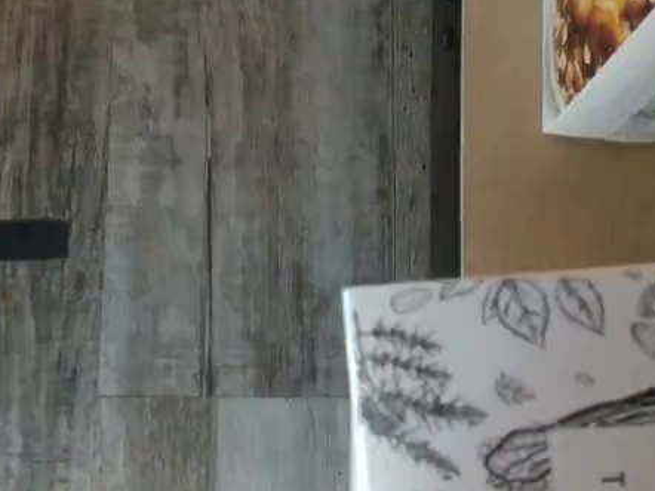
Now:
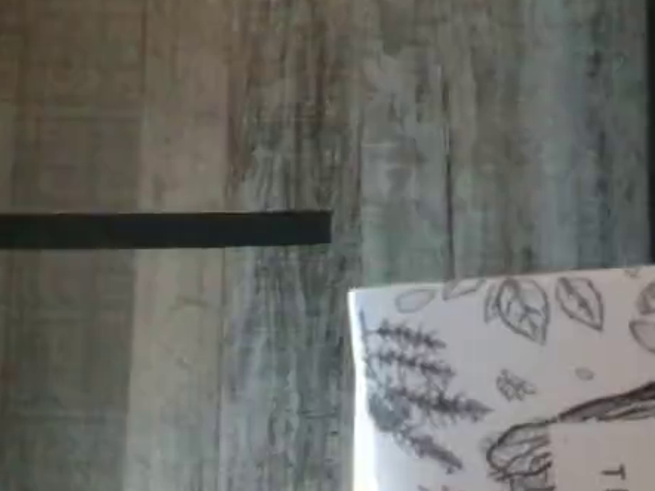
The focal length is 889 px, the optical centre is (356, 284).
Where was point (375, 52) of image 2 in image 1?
[127, 39]
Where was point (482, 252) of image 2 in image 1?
[245, 268]
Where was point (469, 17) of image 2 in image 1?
[237, 2]
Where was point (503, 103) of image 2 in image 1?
[273, 99]
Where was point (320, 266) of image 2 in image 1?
[54, 284]
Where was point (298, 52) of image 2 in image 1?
[38, 38]
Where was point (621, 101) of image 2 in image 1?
[406, 99]
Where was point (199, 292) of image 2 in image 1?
out of view
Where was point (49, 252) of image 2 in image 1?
out of view
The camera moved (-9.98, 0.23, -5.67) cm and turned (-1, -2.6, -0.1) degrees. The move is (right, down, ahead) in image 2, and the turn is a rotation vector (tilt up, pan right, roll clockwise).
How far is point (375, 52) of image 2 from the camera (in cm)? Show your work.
In image 1: (127, 39)
Lens distortion: small
Corrected for the turn = (127, 39) rotated by (1, 2.6, 0.1) degrees = (169, 25)
Disparity in x = 169 − 375 = -206 px
Pixels from centre = 169 − 356 = -187 px
Depth = (focal length × move right − pixels from centre × move ahead) / disparity = (889 × (-9.98) − (-187) × (-5.67)) / (-206) = (-8872.22 − 1060.29) / (-206) = -9932.51 / (-206) = 48.2 cm
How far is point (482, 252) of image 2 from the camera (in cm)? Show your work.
In image 1: (245, 268)
Lens distortion: small
Corrected for the turn = (245, 268) rotated by (1, 2.6, 0.1) degrees = (286, 252)
Disparity in x = 286 − 482 = -196 px
Pixels from centre = 286 − 356 = -70 px
Depth = (focal length × move right − pixels from centre × move ahead) / disparity = (889 × (-9.98) − (-70) × (-5.67)) / (-196) = (-8872.22 − 396.9) / (-196) = -9269.12 / (-196) = 47.3 cm
